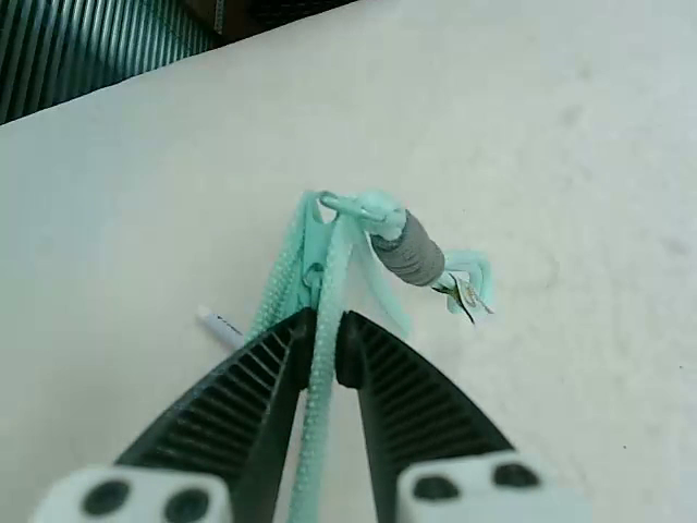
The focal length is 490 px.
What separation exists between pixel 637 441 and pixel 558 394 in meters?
0.042

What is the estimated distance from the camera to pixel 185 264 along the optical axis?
0.377 m

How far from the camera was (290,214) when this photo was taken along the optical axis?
14.05 inches

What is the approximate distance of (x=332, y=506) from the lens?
293 millimetres

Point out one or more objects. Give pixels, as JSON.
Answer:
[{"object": "zip slider", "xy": [371, 210]}]

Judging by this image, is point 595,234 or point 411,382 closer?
point 411,382

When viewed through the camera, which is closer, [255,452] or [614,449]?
[255,452]

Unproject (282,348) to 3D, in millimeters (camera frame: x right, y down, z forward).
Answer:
(-18, 21, 122)

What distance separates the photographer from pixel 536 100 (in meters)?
0.315

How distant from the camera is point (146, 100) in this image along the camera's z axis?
0.439 m

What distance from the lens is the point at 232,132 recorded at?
0.395 m

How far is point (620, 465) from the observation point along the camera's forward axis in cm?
25.1

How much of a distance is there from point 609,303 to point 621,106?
12.1 cm

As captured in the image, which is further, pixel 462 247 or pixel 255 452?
pixel 462 247

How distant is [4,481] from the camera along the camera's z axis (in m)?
0.381

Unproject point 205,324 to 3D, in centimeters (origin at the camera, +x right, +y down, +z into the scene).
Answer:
(-11.0, 4.5, 35.5)

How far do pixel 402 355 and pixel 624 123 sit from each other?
252mm

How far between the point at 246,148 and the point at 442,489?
0.347 metres
